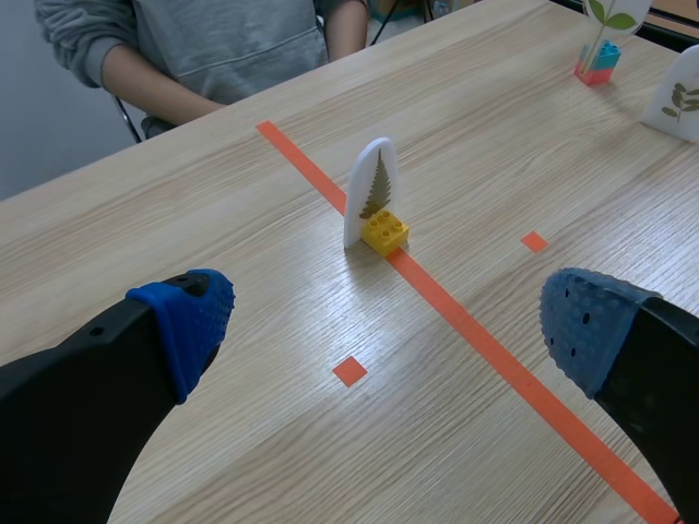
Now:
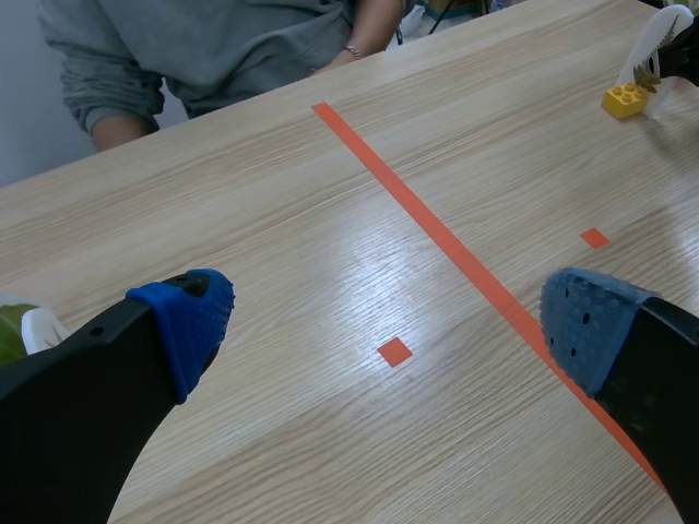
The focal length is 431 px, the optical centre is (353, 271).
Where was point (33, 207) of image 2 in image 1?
out of view
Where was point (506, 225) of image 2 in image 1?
[451, 235]
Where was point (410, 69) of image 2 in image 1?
[351, 82]
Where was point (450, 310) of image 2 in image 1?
[401, 325]
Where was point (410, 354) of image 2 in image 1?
[364, 372]
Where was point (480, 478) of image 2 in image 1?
[437, 489]
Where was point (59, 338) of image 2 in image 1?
hidden
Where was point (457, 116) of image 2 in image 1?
[399, 128]
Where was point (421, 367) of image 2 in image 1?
[376, 384]
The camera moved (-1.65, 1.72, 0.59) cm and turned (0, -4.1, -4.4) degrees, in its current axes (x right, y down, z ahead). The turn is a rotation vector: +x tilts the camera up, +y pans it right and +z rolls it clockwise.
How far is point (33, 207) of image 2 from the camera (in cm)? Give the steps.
Match in image 1: out of view, so can't triangulate
Depth ≈ 45.3 cm
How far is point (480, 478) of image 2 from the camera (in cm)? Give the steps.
Match in image 1: (437, 489)
Lens distortion: small
Corrected for the turn = (437, 489) rotated by (0, 4.1, 4.4) degrees = (452, 499)
Disparity in x = 452 - 480 = -28 px
Pixels from centre = 452 - 353 = 99 px
Depth = (focal length · move right - pixels from centre · move ahead) / disparity = (431 · (-1.65) - 99 · 0.59) / (-28) = (-711.15 - 58.41) / (-28) = -769.56 / (-28) = 27.5 cm
